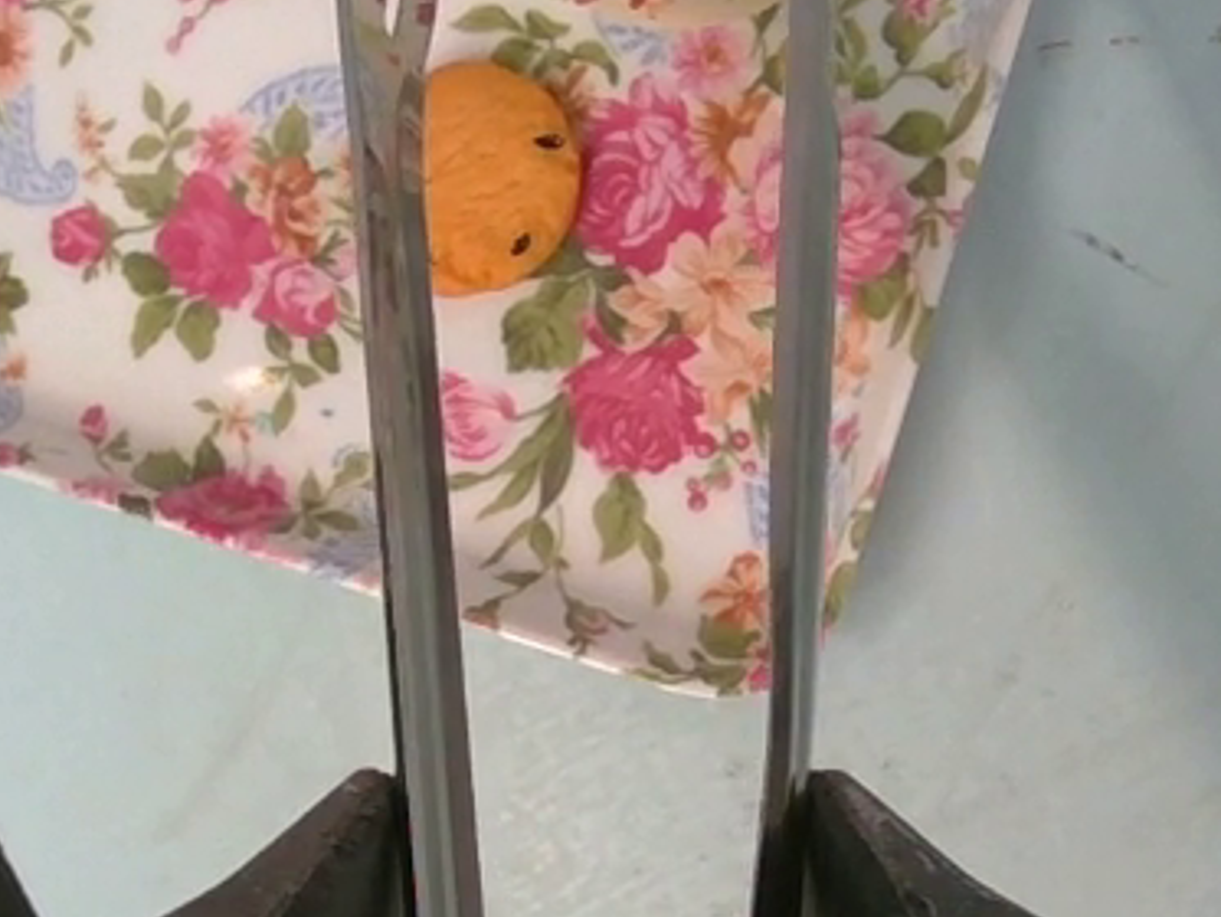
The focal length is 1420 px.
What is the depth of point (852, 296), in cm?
24.7
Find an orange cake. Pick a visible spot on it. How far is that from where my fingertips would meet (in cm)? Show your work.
Where the fingertips would meet: at (593, 800), depth ≈ 14.9 cm
Orange cake: at (495, 171), depth ≈ 25.4 cm
Ahead = object depth - fingertip depth = 25.4 - 14.9 = 10.5 cm
Right of the fingertips ≈ -1.8 cm
Down from the fingertips ≈ -10.0 cm
Total distance = √(ahead² + right² + down²) = √(10.5² + (-1.8)² + (-10.0)²) = 14.6 cm
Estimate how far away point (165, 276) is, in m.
0.281
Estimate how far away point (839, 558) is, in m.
0.241
